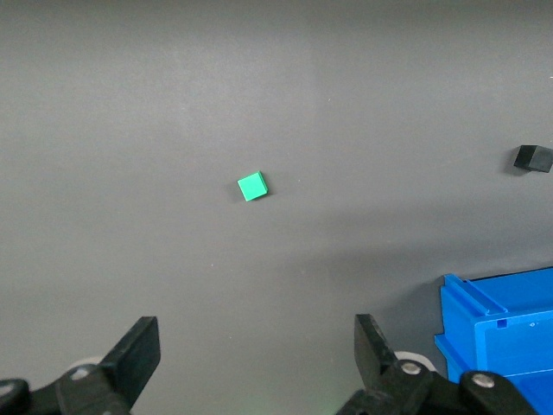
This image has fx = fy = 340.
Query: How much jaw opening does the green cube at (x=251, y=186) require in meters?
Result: Approx. 0.043 meters
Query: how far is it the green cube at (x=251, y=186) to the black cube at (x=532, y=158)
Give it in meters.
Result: Approx. 0.436 meters
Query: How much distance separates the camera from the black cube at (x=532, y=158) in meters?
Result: Approx. 0.506 meters
